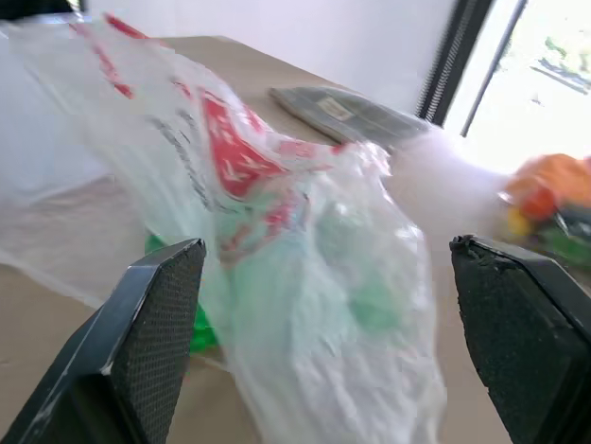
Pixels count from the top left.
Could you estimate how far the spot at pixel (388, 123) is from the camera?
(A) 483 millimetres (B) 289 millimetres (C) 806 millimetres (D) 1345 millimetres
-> (A) 483 millimetres
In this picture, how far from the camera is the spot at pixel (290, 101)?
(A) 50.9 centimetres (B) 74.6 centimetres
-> (A) 50.9 centimetres
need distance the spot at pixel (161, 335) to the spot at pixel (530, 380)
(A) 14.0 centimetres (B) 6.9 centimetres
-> (B) 6.9 centimetres
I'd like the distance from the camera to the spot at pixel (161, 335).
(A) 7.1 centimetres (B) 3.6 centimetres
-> (A) 7.1 centimetres
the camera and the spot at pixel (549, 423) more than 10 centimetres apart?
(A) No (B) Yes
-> (A) No
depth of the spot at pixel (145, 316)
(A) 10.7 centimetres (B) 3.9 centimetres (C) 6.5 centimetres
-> (C) 6.5 centimetres
